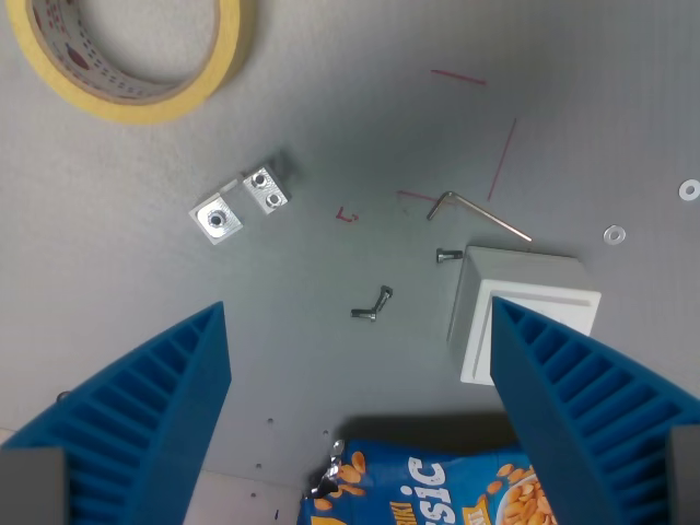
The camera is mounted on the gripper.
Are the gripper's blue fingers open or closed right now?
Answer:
Wide open
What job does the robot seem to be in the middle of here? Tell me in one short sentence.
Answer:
It seems to be reaching over a work surface to handle or pick up small parts.
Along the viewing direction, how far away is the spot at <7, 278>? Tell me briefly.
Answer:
The spot at <7, 278> sits about 43.5 cm away.
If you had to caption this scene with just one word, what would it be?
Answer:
Workbench
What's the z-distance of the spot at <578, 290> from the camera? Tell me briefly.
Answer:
I'd say 37.8 cm.
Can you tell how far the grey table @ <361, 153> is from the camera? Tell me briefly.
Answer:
Somewhere near 39.7 cm.
